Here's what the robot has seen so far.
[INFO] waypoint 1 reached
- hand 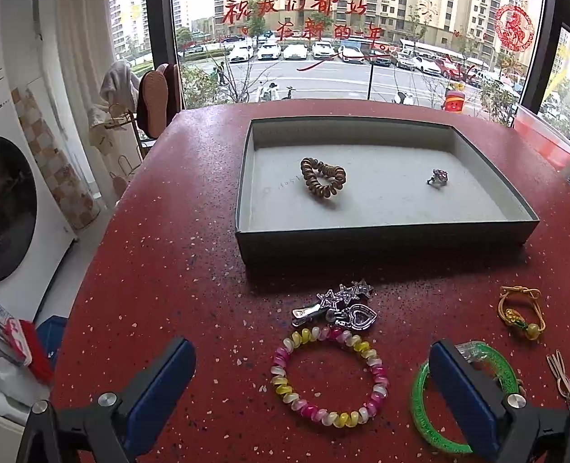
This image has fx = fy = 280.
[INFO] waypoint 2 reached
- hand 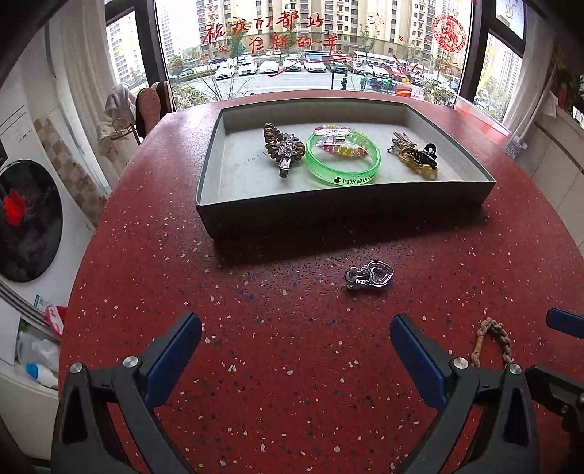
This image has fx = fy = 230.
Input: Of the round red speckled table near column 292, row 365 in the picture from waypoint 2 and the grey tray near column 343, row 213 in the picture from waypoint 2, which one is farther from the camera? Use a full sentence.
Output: When the grey tray near column 343, row 213 in the picture from waypoint 2 and the round red speckled table near column 292, row 365 in the picture from waypoint 2 are compared by camera distance, the farther is the grey tray.
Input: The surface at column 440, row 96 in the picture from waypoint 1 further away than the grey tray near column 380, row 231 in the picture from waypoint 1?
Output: Yes
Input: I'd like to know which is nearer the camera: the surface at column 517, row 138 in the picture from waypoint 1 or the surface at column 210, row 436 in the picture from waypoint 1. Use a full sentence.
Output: Out of the surface at column 517, row 138 in the picture from waypoint 1 and the surface at column 210, row 436 in the picture from waypoint 1, closest to the camera is the surface at column 210, row 436 in the picture from waypoint 1.
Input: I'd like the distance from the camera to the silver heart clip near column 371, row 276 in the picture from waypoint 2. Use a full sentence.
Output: The camera's distance to the silver heart clip near column 371, row 276 in the picture from waypoint 2 comes out to 13.9 cm.
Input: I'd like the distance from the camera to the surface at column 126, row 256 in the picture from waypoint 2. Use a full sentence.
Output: The surface at column 126, row 256 in the picture from waypoint 2 sits 15.8 cm from the camera.
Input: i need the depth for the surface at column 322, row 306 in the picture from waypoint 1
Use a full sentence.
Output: The surface at column 322, row 306 in the picture from waypoint 1 sits 17.6 cm from the camera.
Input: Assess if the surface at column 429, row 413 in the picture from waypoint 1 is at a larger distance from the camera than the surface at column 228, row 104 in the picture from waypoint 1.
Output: No
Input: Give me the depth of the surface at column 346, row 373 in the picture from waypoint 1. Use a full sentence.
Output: The distance from the camera to the surface at column 346, row 373 in the picture from waypoint 1 is 15.1 cm.
